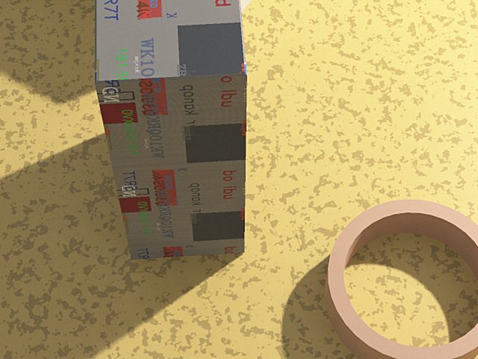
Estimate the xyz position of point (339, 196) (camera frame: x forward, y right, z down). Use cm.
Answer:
(58.0, 5.7, 1.0)

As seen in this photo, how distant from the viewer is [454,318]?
543 millimetres

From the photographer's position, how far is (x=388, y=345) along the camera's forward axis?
510 millimetres

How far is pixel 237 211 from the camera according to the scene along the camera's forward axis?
1.702 feet

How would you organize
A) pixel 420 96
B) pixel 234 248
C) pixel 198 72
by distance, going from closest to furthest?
pixel 198 72
pixel 234 248
pixel 420 96

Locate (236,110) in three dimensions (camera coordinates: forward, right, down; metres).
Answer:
(0.439, -0.001, -0.030)

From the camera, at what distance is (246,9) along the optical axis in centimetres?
64.7

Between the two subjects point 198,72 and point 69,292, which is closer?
point 198,72

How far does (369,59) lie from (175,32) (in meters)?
0.227

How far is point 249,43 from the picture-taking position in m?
0.633

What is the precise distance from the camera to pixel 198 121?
44.5 centimetres

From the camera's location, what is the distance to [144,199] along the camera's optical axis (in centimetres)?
50.1

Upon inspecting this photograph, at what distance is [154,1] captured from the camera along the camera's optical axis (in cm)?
43.6

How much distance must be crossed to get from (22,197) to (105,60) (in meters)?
0.182

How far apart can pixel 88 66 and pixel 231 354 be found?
204 mm

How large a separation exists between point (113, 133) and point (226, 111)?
5.2 centimetres

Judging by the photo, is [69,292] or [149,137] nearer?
[149,137]
